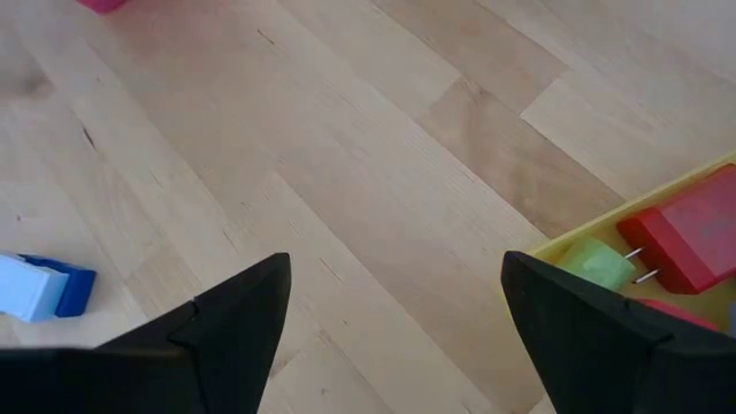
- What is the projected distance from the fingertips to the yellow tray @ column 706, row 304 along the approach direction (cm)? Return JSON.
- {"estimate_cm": 7}
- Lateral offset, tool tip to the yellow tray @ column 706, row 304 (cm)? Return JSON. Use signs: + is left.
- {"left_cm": -17}
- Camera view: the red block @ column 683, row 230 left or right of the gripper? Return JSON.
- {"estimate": "right"}
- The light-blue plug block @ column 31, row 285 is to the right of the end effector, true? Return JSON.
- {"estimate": false}
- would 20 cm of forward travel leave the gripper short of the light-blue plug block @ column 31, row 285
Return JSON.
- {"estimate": false}
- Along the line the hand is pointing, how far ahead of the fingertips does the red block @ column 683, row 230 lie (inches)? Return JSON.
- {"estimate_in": 3}
